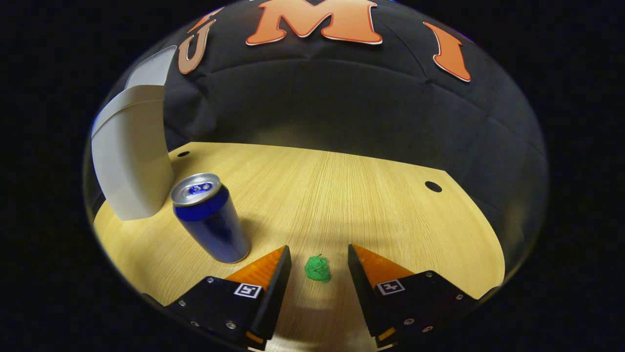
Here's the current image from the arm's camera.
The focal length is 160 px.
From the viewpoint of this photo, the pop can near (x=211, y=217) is 4.1 inches away.
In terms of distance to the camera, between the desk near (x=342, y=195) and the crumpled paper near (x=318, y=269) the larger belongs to the desk.
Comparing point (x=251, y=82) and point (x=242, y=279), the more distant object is point (x=251, y=82).
